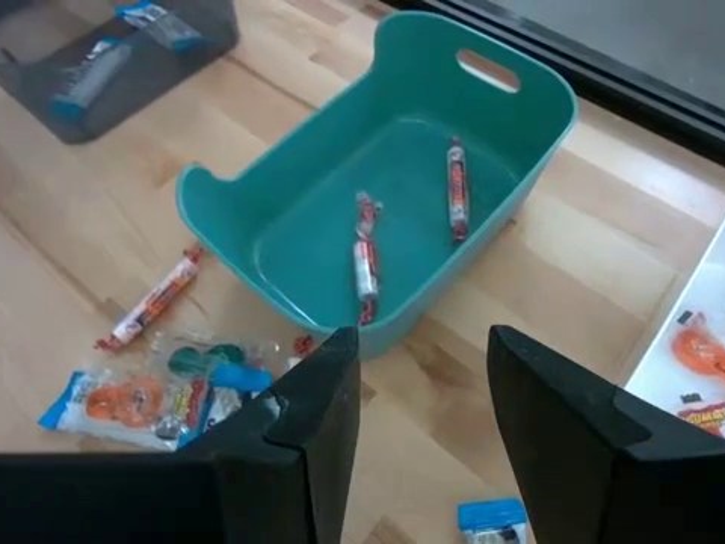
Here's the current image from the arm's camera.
The camera is separated from the surface at (647, 449) by 5.7 cm.
Measured from the camera, the surface at (44, 310) is 32.8 cm away.
Along the camera's viewing axis, the surface at (150, 148) is 38.7 cm out.
Taking depth into account, the surface at (647, 449) and the surface at (150, 148) are 40.1 cm apart.
Along the camera's viewing axis, the surface at (692, 23) is 157.6 cm out.
As far as I can tell, the surface at (11, 367) is 31.1 cm from the camera.
Depth-wise, of the surface at (52, 67) and the surface at (482, 43), the nearer is the surface at (482, 43).
